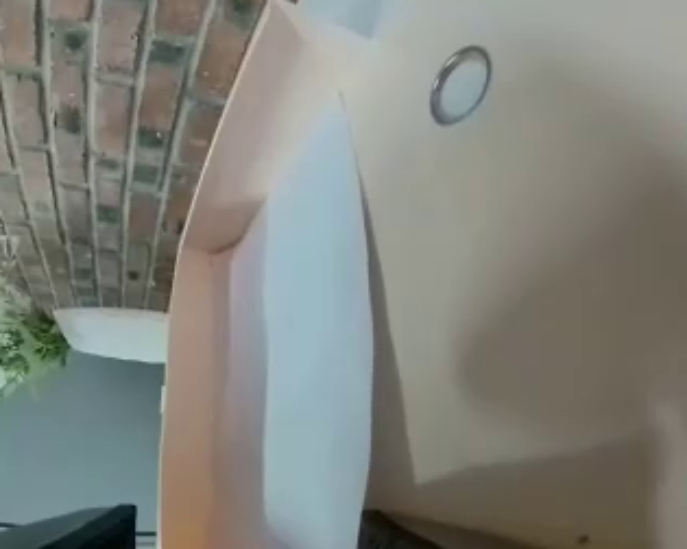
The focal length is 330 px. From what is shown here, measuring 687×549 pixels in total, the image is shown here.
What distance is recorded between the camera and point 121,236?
529 millimetres

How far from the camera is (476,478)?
80 millimetres

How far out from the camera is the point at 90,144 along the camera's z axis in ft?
1.24

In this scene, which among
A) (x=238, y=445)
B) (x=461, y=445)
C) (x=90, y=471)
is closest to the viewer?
(x=461, y=445)

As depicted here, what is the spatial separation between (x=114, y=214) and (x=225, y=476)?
508mm

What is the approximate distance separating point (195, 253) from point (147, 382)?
0.68 m

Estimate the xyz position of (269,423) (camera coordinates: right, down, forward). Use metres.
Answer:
(-0.041, 0.087, 0.175)

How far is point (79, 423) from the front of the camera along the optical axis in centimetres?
55.7

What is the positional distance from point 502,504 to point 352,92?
192 millimetres

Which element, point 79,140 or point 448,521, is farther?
point 79,140

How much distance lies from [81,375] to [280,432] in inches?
31.15

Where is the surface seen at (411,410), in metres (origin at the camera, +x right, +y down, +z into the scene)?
(0.024, 0.044, 0.105)

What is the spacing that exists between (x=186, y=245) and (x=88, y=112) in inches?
11.70

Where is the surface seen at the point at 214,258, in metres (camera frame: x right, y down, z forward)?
(-0.105, -0.017, 0.262)

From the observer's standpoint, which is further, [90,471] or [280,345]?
[90,471]

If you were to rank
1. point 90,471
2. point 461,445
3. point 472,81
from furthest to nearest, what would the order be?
point 90,471 → point 472,81 → point 461,445

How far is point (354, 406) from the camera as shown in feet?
0.42

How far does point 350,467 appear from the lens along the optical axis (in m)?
0.12

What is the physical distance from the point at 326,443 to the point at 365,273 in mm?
76

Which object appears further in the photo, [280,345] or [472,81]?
[280,345]

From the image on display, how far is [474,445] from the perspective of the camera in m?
0.08

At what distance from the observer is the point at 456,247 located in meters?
0.11

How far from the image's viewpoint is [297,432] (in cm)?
15.2
